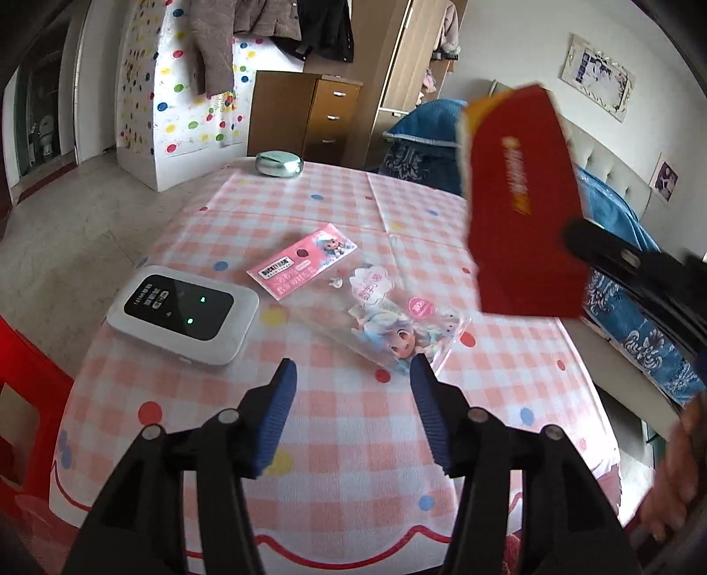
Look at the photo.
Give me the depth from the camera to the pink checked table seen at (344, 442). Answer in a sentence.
It's roughly 12.2cm from the lens.
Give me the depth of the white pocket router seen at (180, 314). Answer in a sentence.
It's roughly 13.1cm from the lens.
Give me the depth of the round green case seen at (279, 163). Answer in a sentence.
It's roughly 31.6cm from the lens.
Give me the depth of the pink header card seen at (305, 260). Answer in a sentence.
It's roughly 21.4cm from the lens.
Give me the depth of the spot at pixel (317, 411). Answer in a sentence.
It's roughly 13.1cm from the lens.
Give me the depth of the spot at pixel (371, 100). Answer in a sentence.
It's roughly 124.3cm from the lens.
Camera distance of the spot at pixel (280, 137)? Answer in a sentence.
The spot at pixel (280, 137) sits about 123.9cm away.
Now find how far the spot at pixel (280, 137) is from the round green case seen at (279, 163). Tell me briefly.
Straight line: 118.5cm.
